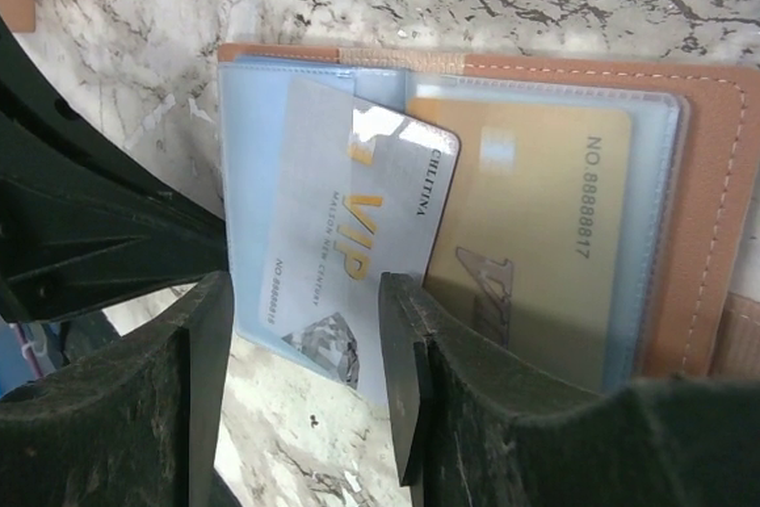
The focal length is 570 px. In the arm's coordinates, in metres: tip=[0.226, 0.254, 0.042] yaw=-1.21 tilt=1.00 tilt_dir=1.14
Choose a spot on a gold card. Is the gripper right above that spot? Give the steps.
Gold card: pixel (527, 241)
Where the gripper would land: (358, 266)
Gap right in the picture ~ 0.048 m
Gap up in the picture ~ 0.016 m
Picture right, in the arm's axes = (cos(yaw), sin(yaw)) = (cos(-1.21), sin(-1.21)) = (0.353, -0.936)
Picture up, in the arm's axes = (-sin(yaw), cos(yaw)) = (0.936, 0.353)
Move = gap right * picture right + gap up * picture up = 0.048 * (0.353, -0.936) + 0.016 * (0.936, 0.353) = (0.032, -0.039) m
New position = tip + move = (0.226, 0.254) + (0.032, -0.039) = (0.258, 0.215) m
Length of the move = sqrt(0.032**2 + (-0.039)**2) = 0.050 m
Lined up (within 0.02 m)? 0.050 >= 0.02, so no
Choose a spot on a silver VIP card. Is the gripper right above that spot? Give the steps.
Silver VIP card: pixel (352, 235)
Where the gripper would land: (358, 266)
Gap right in the picture ~ -0.002 m
Gap up in the picture ~ 0.008 m
Picture right, in the arm's axes = (cos(yaw), sin(yaw)) = (cos(-1.21), sin(-1.21)) = (0.353, -0.936)
Picture up, in the arm's axes = (-sin(yaw), cos(yaw)) = (0.936, 0.353)
Move = gap right * picture right + gap up * picture up = -0.002 * (0.353, -0.936) + 0.008 * (0.936, 0.353) = (0.007, 0.005) m
New position = tip + move = (0.226, 0.254) + (0.007, 0.005) = (0.233, 0.259) m
Length of the move = sqrt(0.007**2 + 0.005**2) = 0.009 m
Lined up (within 0.02 m)? 0.009 < 0.02, so yes
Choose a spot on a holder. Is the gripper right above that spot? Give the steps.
Holder: pixel (718, 156)
Where the gripper would land: (358, 266)
Gap right in the picture ~ 0.081 m
Gap up in the picture ~ 0.039 m
Picture right, in the arm's axes = (cos(yaw), sin(yaw)) = (cos(-1.21), sin(-1.21)) = (0.353, -0.936)
Picture up, in the arm's axes = (-sin(yaw), cos(yaw)) = (0.936, 0.353)
Move = gap right * picture right + gap up * picture up = 0.081 * (0.353, -0.936) + 0.039 * (0.936, 0.353) = (0.065, -0.062) m
New position = tip + move = (0.226, 0.254) + (0.065, -0.062) = (0.291, 0.192) m
Length of the move = sqrt(0.065**2 + (-0.062)**2) = 0.090 m
Lined up (within 0.02 m)? 0.090 >= 0.02, so no
